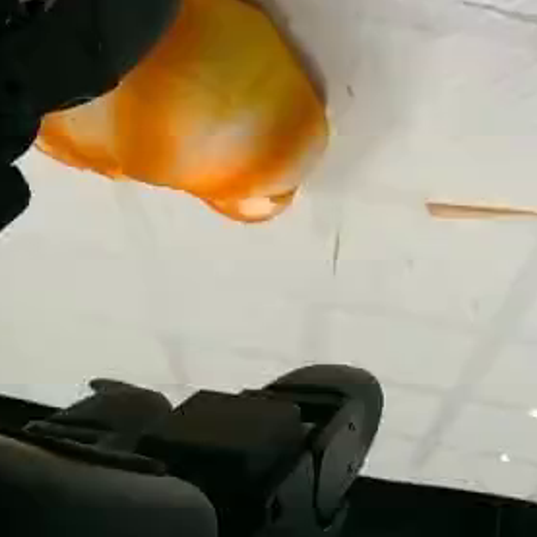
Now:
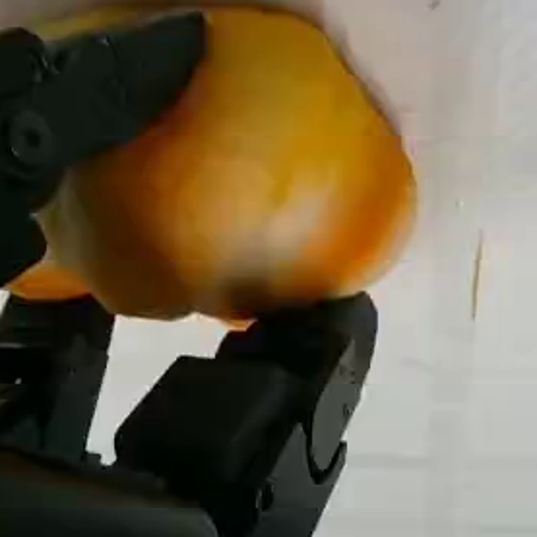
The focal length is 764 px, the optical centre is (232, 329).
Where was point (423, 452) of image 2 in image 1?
[298, 355]
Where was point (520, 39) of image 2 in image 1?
[363, 137]
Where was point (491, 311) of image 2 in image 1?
[344, 271]
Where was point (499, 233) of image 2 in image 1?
[350, 228]
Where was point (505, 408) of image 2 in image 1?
[351, 334]
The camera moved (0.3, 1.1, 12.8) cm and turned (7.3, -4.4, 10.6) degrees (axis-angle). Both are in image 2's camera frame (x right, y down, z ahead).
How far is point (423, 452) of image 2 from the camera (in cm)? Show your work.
In image 1: (298, 355)
Lens distortion: small
Without the rotation = (298, 355) rotated by (-7.3, 4.4, -10.6) degrees = (371, 435)
Parallax in x = 371 - 423 = -52 px
Pixels from centre = 371 - 232 = 139 px
Depth = (focal length · move right - pixels from centre · move ahead) / parallax = (764 · 0.3 - 139 · 12.8) / (-52) = (229.2 - 1779.2) / (-52) = -1550 / (-52) = 29.8 cm
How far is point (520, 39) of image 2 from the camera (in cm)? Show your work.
In image 1: (363, 137)
Lens distortion: small
Without the rotation = (363, 137) rotated by (-7.3, 4.4, -10.6) degrees = (391, 210)
Parallax in y = 210 - 39 = 171 px
Pixels from centre = 210 - 329 = -119 px
Depth = (focal length · move down - pixels from centre · move ahead) / parallax = (764 · 1.1 - (-119) · 12.8) / 171 = (840.4 - (-1523.2)) / 171 = 2363.6 / 171 = 13.8 cm
